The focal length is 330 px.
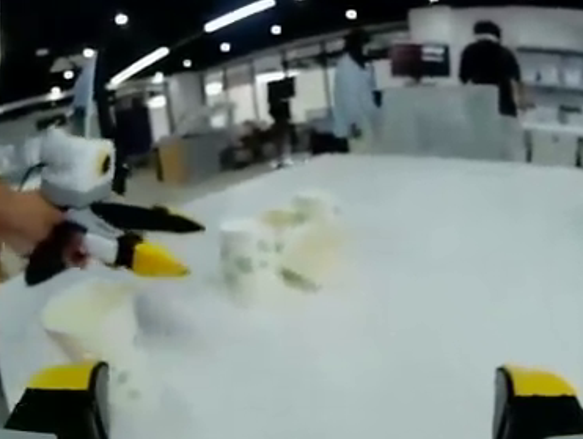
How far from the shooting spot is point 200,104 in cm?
523.4

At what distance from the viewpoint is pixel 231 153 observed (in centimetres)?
534.3

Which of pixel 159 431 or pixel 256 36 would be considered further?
pixel 256 36

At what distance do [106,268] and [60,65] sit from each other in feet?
19.582

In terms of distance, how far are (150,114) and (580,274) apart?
589.2cm

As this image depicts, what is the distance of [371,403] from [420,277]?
0.187 meters

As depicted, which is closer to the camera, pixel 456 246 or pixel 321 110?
pixel 456 246

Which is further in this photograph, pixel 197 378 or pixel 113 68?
pixel 113 68

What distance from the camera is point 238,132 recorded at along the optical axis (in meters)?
5.282

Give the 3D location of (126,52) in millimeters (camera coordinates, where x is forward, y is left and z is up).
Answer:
(4794, 2901, 2920)

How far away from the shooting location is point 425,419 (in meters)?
0.177

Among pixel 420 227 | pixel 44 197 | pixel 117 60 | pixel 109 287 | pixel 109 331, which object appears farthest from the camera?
pixel 117 60

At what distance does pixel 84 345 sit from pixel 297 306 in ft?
0.700

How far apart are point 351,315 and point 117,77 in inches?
241.46

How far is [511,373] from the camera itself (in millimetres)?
81

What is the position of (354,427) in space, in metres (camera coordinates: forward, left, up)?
(0.183, -0.040, -0.135)

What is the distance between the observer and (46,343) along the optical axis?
11.15 inches

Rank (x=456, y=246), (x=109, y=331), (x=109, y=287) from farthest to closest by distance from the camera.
(x=456, y=246) → (x=109, y=287) → (x=109, y=331)

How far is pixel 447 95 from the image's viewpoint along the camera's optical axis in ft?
3.288

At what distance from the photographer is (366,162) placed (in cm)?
106.0

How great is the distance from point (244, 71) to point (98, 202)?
5478mm

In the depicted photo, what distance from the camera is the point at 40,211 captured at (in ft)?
0.871

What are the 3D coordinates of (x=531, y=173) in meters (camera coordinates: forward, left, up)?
(0.739, -0.661, 0.127)
